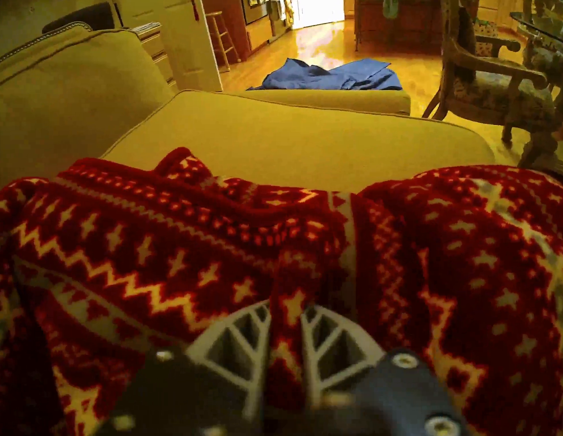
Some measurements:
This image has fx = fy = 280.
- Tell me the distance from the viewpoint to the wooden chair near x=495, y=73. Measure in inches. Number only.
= 38.0
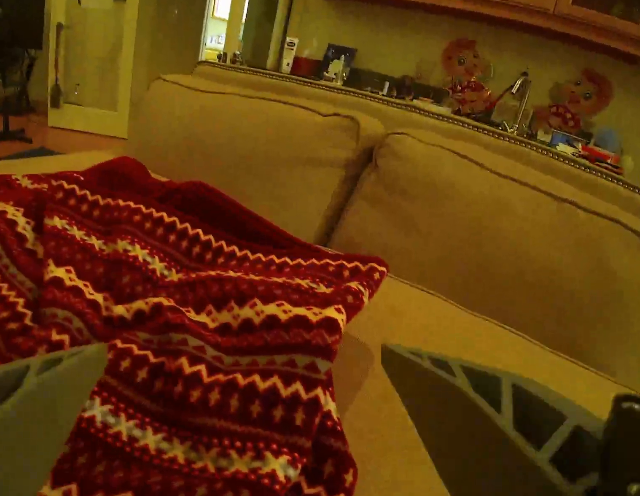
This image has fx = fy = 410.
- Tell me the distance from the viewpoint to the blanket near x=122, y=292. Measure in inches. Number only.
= 15.7
